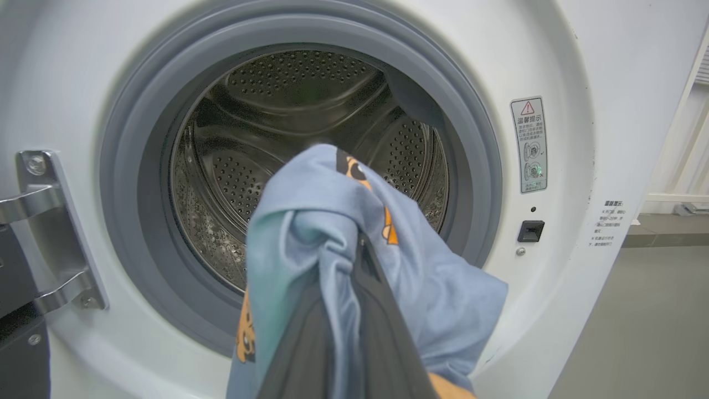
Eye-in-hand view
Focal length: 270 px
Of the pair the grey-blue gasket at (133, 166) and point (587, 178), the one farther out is point (587, 178).
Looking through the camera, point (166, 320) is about 24.0 cm away.
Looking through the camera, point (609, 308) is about 79.5 cm away.
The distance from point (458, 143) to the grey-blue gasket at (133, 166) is 24.6 cm.
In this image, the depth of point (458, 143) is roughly 21.9 cm.
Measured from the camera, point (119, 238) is 20.7 cm away.
